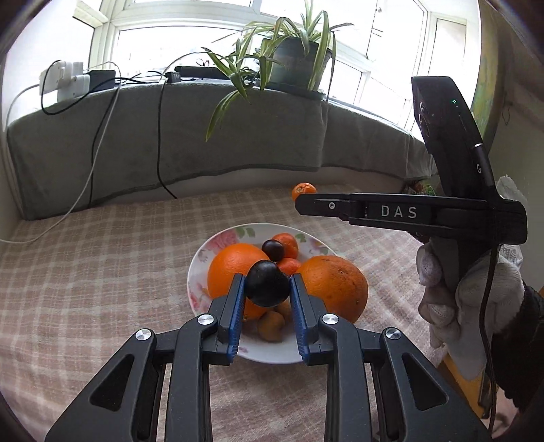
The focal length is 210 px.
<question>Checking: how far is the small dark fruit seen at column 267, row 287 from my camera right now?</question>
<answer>10.8 centimeters</answer>
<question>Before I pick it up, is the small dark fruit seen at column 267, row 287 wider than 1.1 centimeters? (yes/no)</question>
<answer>yes</answer>
